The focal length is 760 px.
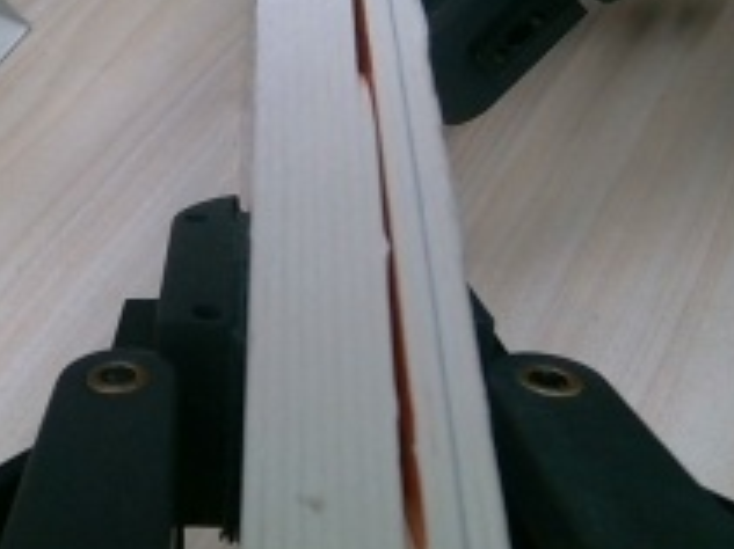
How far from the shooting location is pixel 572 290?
20.5 centimetres

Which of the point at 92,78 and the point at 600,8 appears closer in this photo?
the point at 92,78

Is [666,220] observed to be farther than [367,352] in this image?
Yes

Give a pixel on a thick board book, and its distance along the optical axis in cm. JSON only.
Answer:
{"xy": [353, 158], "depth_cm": 8.4}

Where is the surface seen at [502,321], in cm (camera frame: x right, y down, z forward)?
(3.2, 1.1, 19.9)

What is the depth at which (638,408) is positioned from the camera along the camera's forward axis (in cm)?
19.4

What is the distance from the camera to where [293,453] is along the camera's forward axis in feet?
0.21

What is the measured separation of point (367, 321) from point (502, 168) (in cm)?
15.5

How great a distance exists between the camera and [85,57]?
220mm

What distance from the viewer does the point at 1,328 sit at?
178 millimetres

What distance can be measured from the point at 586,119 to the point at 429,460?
184 millimetres

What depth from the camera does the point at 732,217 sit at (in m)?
0.22

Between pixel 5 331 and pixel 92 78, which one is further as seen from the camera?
pixel 92 78

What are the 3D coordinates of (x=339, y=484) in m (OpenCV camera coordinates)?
(-0.003, 0.017, 0.064)

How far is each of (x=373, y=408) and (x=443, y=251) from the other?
0.02 m

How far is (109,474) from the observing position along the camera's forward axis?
2.42 inches

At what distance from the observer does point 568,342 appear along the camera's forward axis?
19.9 cm
